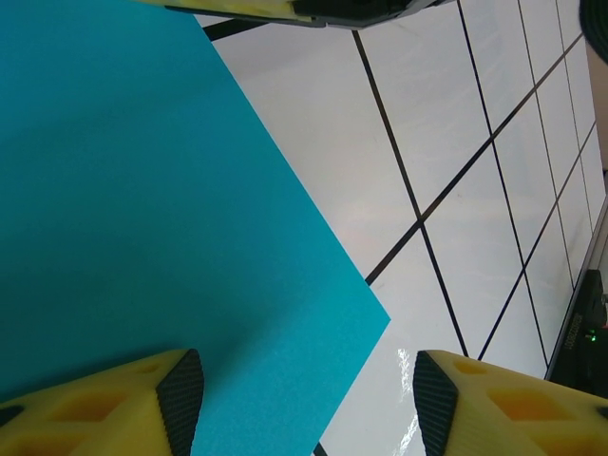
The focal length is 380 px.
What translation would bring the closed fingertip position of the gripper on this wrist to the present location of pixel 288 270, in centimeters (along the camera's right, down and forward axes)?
(-0.6, -2.1, 2.7)

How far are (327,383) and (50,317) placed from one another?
89 millimetres

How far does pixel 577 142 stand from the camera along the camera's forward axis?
0.38m

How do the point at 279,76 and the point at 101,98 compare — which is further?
the point at 279,76

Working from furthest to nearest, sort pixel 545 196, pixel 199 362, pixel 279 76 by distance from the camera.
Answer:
pixel 545 196 > pixel 279 76 > pixel 199 362

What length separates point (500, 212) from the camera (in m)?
0.24

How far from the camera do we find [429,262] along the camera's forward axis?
180 mm

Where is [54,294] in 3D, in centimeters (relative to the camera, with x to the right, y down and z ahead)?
(-5.2, 1.4, 7.9)

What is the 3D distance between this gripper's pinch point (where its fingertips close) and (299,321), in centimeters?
3.1

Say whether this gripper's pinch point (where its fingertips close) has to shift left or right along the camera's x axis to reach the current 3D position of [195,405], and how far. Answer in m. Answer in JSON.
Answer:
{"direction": "left", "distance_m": 0.027}

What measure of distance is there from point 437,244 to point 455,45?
0.360 feet

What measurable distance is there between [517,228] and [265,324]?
21.8cm

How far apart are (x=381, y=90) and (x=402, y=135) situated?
2.2 centimetres

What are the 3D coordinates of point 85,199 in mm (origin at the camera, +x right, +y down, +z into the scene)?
(-48, -7, 83)

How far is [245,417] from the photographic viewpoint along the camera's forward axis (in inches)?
4.33

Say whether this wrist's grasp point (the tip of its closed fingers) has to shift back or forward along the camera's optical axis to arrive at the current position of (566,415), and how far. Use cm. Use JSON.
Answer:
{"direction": "back", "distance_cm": 3.2}

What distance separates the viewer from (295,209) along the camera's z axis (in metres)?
0.12

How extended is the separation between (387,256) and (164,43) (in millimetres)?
111

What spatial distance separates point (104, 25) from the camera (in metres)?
0.09

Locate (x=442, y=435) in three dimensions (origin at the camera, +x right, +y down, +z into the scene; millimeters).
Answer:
(29, 42, 76)

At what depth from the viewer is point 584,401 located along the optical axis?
0.211 feet

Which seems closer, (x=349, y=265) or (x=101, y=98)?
(x=101, y=98)

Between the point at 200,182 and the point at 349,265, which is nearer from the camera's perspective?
the point at 200,182

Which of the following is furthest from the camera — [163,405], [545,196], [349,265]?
[545,196]

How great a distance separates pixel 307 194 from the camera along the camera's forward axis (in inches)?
4.99

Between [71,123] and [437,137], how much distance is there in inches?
6.31

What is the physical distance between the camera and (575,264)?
14.40 inches
